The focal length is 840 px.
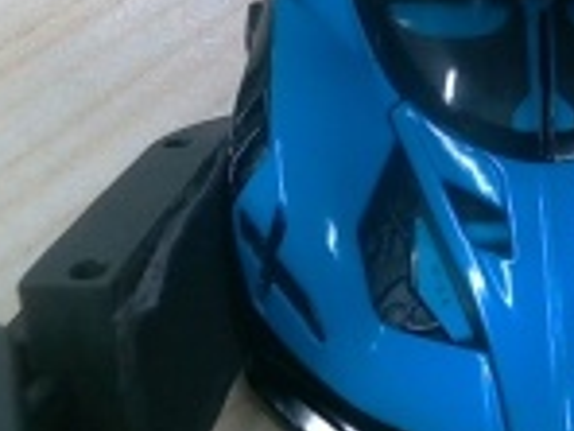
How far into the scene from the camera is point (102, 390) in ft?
0.23

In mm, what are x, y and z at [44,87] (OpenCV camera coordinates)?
(-34, -19, 128)

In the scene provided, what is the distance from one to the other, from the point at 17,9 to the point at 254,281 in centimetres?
7.5

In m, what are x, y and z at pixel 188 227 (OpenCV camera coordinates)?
(-0.008, 0.001, 0.076)

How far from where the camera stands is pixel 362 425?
7.8 centimetres

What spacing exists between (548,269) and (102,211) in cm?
3.9

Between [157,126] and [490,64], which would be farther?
[157,126]

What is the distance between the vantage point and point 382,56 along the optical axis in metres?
0.08

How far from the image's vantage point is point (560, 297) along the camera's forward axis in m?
0.07

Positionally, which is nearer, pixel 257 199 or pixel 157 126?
pixel 257 199

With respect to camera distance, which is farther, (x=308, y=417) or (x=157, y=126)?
(x=157, y=126)

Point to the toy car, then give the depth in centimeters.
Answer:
[548, 234], 7.4 centimeters

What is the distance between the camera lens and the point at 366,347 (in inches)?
3.02

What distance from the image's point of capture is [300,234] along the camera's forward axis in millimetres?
78

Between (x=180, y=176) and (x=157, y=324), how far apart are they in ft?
0.05

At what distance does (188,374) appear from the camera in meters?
0.08

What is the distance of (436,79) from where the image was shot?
8.0 centimetres
